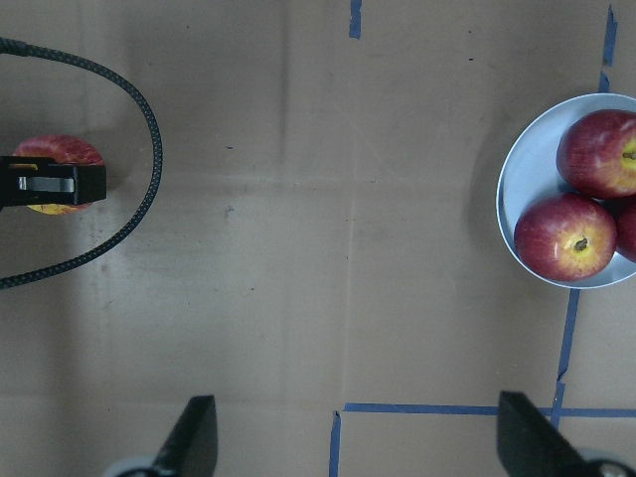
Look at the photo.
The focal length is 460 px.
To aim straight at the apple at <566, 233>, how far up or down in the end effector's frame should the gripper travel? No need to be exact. 0.04 m up
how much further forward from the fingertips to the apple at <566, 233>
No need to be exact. 0.23 m
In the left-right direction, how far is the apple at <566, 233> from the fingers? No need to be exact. 0.20 m right
